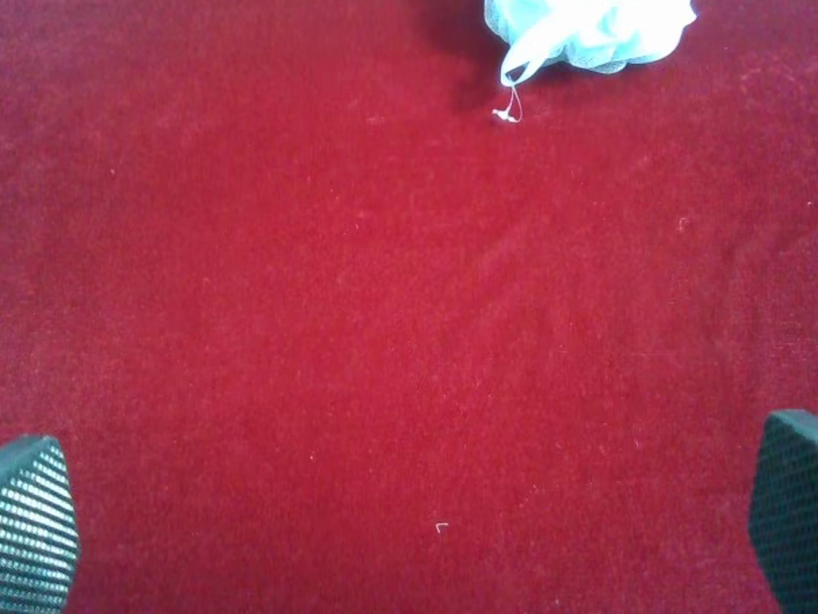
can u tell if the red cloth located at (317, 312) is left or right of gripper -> left
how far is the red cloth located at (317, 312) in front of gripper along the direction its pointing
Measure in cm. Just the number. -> 27.9
